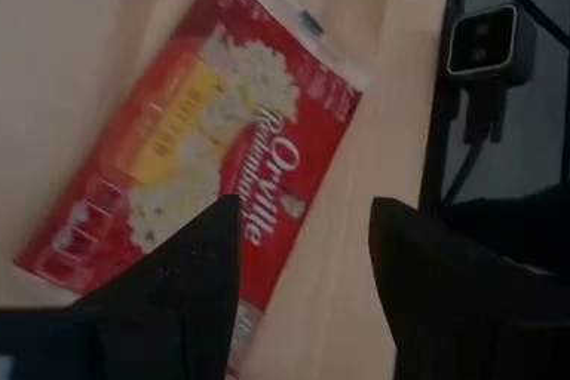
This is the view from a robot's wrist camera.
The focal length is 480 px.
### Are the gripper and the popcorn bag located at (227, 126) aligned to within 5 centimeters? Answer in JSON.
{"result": true}

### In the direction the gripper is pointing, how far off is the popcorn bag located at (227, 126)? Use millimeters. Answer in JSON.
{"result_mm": 116}

